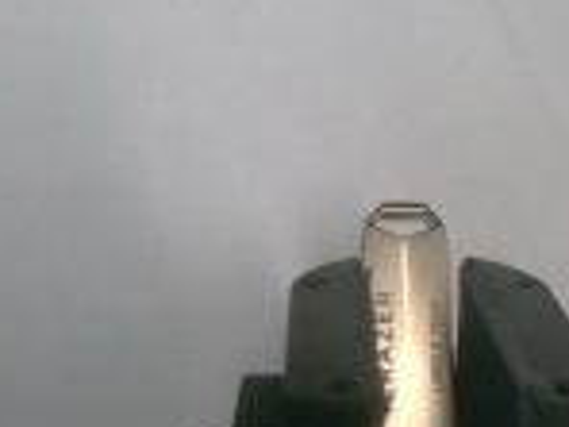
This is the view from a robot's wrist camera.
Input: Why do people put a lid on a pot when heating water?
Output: A lid traps heat and steam, so the water boils faster.
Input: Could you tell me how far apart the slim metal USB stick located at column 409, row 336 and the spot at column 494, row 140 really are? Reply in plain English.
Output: About 0.059 meters.
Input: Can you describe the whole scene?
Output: A slim, shiny metal object with a slot at its tip and printed lettering sits between two dark gripper fingers at the lower right. The rest of the view is a plain, pale grey surface with nothing else on it.
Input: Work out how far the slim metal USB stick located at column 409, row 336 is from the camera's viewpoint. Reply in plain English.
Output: 0.093 meters from the camera.
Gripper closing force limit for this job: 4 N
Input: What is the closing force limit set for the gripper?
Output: 4 N
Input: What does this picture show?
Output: It shows a slim metallic item with lettering on it between two black gripper jaws, against a plain light grey background.
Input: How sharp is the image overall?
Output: Rather soft and blurry
